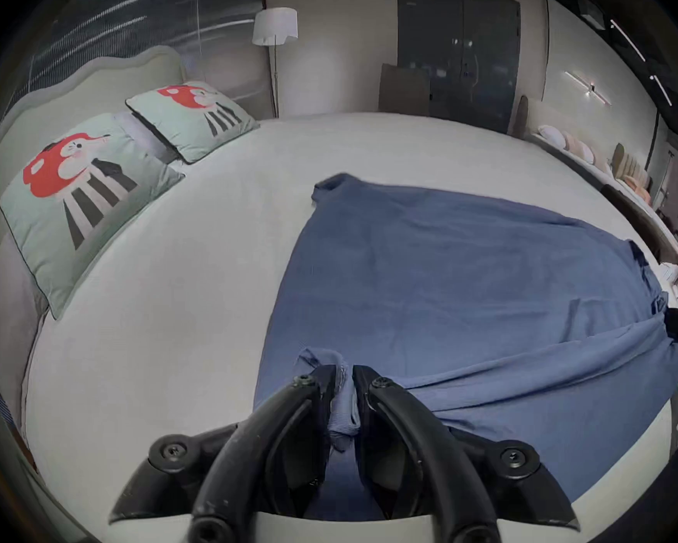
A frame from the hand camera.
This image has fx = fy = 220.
**Question:** depth of the surface at 388,135
(Unit: centimeters) No need to be exact. Number only.
**Answer:** 50

**Question:** what is distance of the surface at 241,302 to the camera
(Unit: centimeters) No need to be exact. Number only.
**Answer:** 17

**Question:** Give me the depth of the surface at 420,99. (Unit: centimeters) No need to be exact. Number only.
**Answer:** 121

